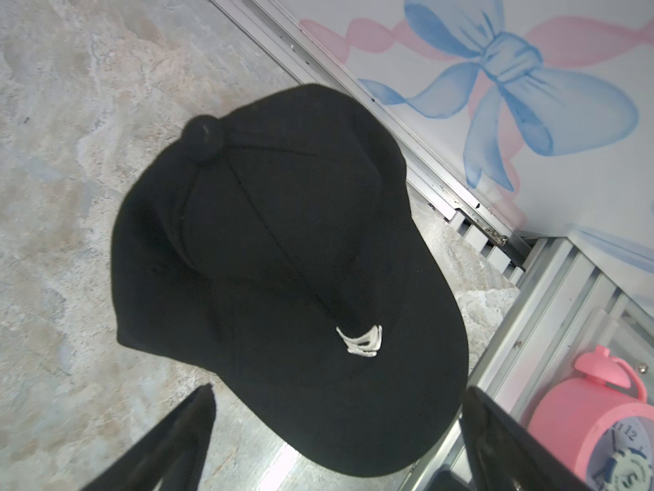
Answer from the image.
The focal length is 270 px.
How far left or right, up or down, and forward or back must the fingertips move to reach the bright glare at x=284, y=461? Tell me briefly.
Roughly 44 mm to the left, 139 mm down and 54 mm forward.

